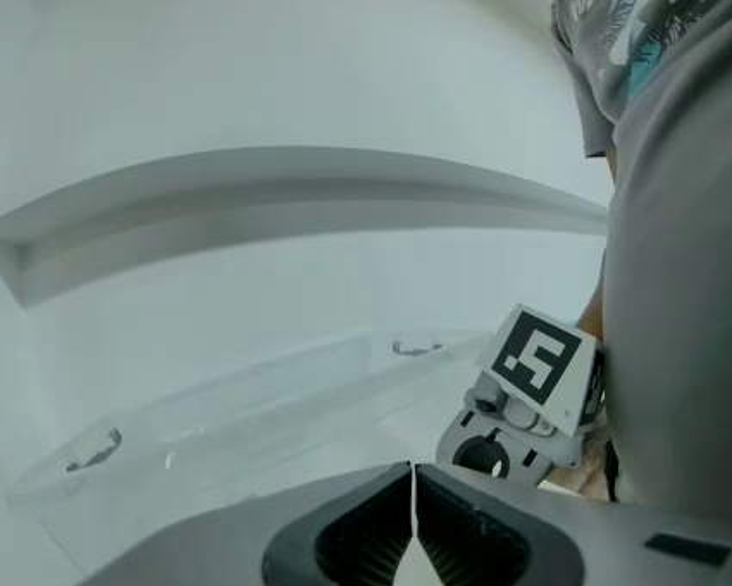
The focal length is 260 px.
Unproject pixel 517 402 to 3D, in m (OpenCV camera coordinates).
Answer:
(0.109, 0.078, 0.156)

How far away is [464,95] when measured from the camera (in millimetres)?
731

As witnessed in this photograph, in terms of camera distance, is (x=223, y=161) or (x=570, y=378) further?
(x=223, y=161)

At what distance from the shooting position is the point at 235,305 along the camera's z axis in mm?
609

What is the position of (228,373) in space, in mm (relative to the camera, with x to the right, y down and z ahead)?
(-338, 183, 591)

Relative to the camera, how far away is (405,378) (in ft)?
0.857

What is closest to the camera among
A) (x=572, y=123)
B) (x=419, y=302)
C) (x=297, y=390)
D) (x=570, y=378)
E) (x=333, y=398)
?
(x=570, y=378)

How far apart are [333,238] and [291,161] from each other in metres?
0.221

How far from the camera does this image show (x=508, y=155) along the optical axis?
2.662ft

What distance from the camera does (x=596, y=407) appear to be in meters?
0.126

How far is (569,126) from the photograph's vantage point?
105.0cm

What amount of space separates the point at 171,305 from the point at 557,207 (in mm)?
1725

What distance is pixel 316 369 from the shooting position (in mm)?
660

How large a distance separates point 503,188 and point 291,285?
34.94 inches

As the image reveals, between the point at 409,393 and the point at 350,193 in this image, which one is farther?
the point at 350,193

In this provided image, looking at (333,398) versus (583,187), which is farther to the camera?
(583,187)

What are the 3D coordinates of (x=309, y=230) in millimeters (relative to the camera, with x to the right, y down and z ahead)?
(-150, -166, 694)

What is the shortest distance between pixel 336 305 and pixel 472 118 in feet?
2.429

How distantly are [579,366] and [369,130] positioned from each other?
0.665 meters

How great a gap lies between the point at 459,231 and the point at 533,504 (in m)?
0.937

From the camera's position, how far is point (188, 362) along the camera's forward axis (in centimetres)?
55.7

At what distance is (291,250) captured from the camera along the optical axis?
67.3 centimetres

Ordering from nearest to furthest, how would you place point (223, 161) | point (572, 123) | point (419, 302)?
point (223, 161), point (419, 302), point (572, 123)
